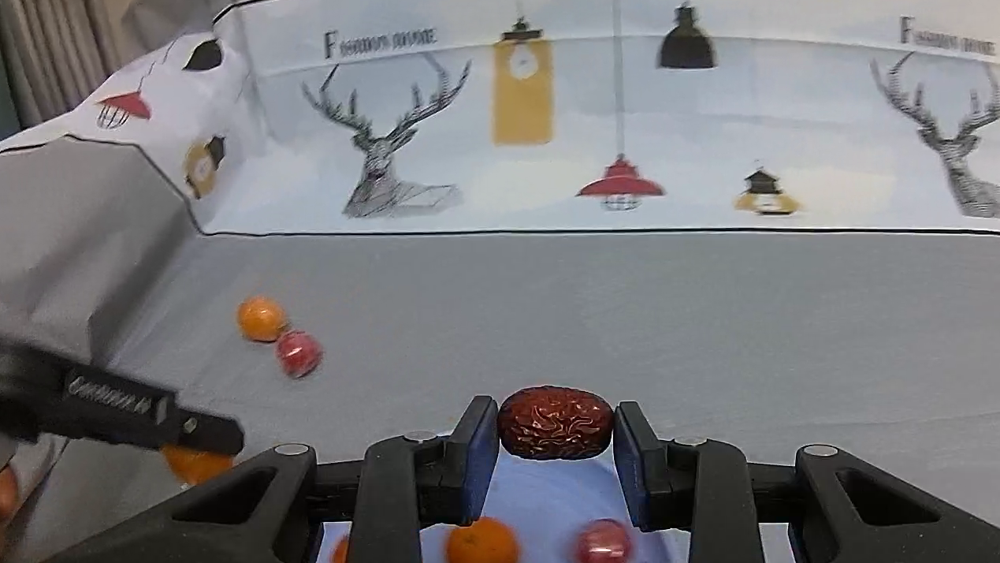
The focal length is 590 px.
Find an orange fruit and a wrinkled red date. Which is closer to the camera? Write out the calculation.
Orange fruit: at (485, 546), depth ≈ 25.9 cm
Wrinkled red date: at (542, 421), depth ≈ 13.3 cm
Depths: 13.3 < 25.9
Closer: wrinkled red date
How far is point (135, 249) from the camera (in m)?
0.446
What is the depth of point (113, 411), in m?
0.156
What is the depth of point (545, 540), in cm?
28.7
